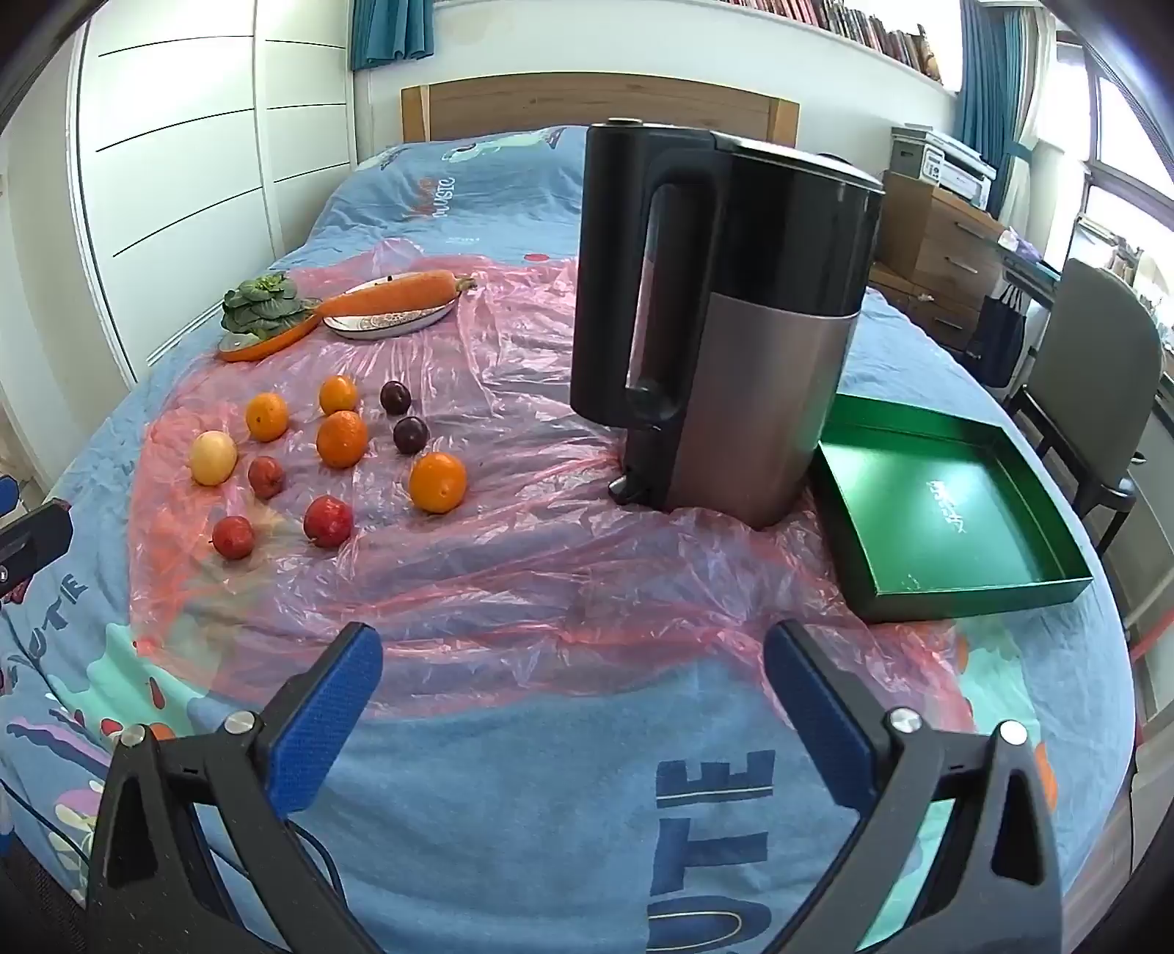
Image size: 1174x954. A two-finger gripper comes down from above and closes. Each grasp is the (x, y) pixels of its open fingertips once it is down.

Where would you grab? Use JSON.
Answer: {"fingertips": [[241, 430], [296, 409]]}

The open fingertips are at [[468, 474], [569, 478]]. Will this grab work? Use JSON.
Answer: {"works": false, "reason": "finger_hits_object"}

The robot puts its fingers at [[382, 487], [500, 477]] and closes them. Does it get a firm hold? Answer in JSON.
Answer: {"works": true}

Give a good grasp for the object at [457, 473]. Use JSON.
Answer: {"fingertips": [[396, 497], [481, 472]]}

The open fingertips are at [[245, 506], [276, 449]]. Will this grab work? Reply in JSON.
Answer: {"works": true}

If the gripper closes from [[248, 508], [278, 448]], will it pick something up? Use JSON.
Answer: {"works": true}

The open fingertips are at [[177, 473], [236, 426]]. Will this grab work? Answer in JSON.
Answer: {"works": false, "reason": "slips"}

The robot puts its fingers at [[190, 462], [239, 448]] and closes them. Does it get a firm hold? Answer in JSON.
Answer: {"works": true}

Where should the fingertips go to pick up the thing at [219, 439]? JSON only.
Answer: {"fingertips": [[183, 484], [244, 433]]}

